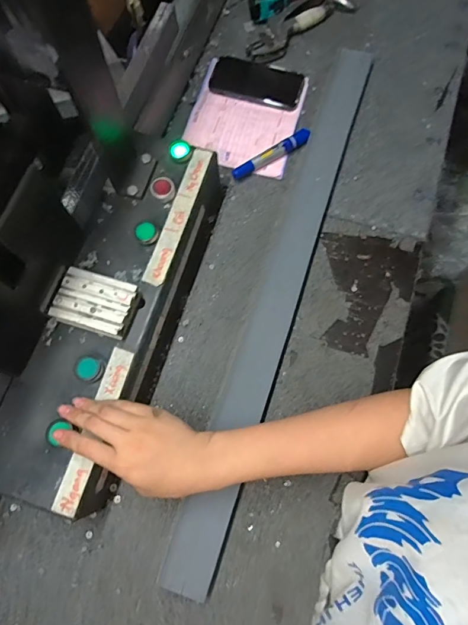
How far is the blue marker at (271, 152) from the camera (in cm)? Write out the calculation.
Edge pixels: (233, 178), (310, 132)
Physical size across the view: about 13.4 cm
Size in the image = sqrt((310 - 233)^2 + (178 - 132)^2) = 90 px
Focal length: about 410 px
Distance from the camera = focal length * physical size / size in the image = 410 * 13.4 / 90 = 61.0 cm
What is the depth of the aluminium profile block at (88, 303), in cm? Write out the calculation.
Edge pixels: (56, 291), (134, 315)
Physical size across the view: about 8.9 cm
Size in the image = sqrt((134 - 56)^2 + (315 - 291)^2) = 82 px
Distance from the camera = focal length * physical size / size in the image = 410 * 8.9 / 82 = 44.5 cm
